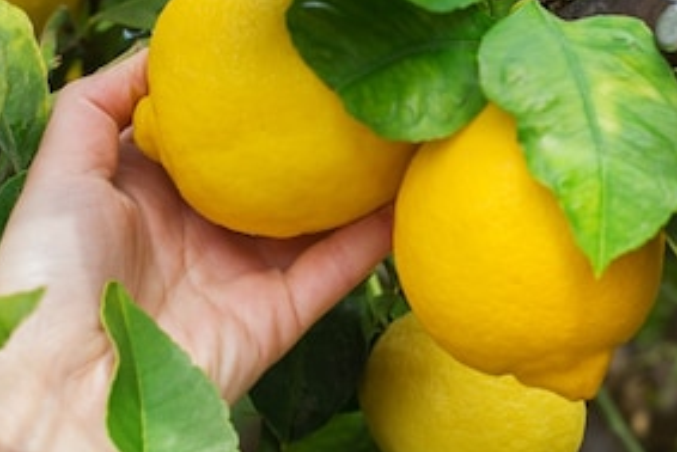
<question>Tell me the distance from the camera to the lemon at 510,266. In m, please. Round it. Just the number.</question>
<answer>0.67</answer>
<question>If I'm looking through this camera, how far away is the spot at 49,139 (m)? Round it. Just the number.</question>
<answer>0.80</answer>
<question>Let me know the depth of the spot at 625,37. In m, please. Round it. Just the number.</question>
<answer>0.67</answer>
